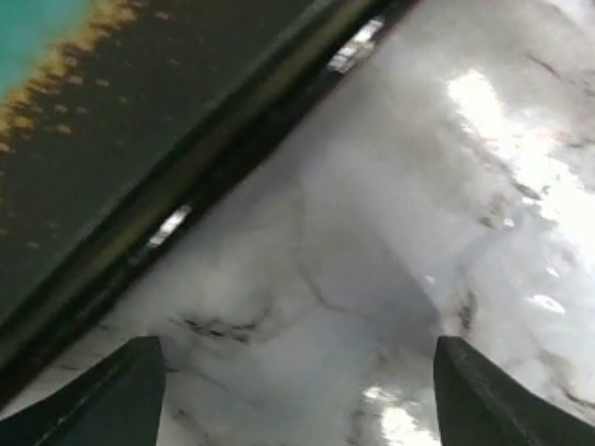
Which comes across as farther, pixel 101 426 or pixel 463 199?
pixel 463 199

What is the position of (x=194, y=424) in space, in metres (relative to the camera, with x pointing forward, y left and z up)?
(0.158, 0.022, -0.044)

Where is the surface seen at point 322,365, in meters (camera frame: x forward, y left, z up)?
(0.154, -0.005, -0.030)

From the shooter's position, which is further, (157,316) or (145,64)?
(157,316)

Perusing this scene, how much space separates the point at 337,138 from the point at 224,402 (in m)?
0.062

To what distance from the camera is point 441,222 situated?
14.5cm

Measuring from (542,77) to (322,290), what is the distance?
0.059m

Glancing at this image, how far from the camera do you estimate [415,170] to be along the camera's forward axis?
0.466ft

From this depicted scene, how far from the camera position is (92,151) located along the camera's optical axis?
106mm

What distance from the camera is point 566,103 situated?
0.453 feet

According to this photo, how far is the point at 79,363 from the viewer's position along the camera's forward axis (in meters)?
0.155

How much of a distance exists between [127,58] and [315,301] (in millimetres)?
66

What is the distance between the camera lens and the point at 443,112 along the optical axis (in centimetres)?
13.9

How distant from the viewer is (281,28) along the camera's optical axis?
3.94 inches

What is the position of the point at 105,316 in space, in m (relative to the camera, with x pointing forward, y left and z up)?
(0.152, 0.040, -0.020)

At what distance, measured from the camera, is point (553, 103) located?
0.138 metres

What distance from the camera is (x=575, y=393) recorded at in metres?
0.154

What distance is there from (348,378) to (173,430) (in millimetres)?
40

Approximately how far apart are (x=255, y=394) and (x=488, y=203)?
63mm

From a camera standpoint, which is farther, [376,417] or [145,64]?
[376,417]
